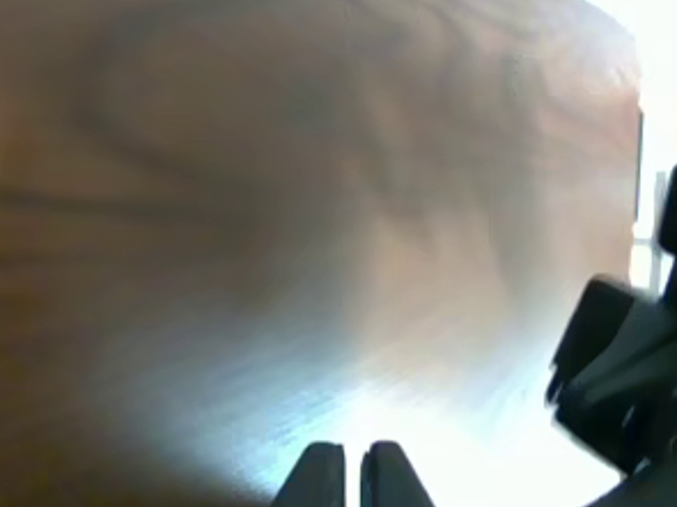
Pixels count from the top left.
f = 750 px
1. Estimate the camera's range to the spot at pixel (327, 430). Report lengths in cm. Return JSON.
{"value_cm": 34.1}
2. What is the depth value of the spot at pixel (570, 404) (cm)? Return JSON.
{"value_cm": 24.2}
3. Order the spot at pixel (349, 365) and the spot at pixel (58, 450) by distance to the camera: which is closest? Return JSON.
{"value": "spot at pixel (58, 450)"}
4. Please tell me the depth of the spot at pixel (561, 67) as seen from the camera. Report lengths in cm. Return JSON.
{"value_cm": 59.1}
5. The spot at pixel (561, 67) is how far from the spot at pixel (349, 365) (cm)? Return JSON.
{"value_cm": 35.8}
